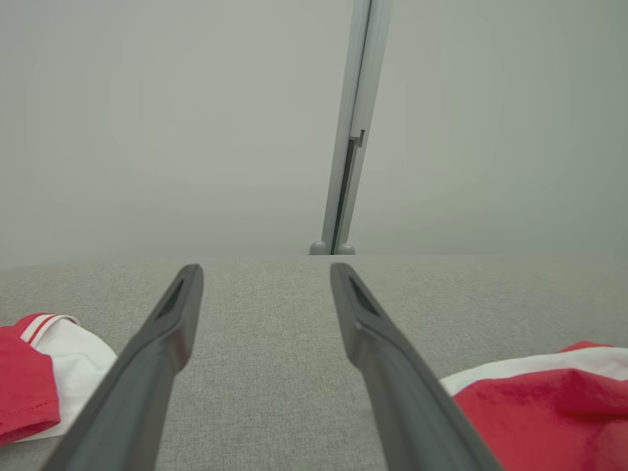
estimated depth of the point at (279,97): 25.2 in
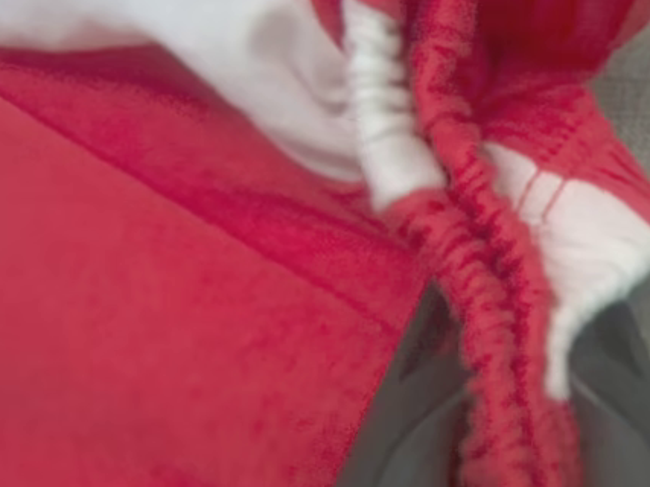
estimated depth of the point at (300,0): 3.7 in
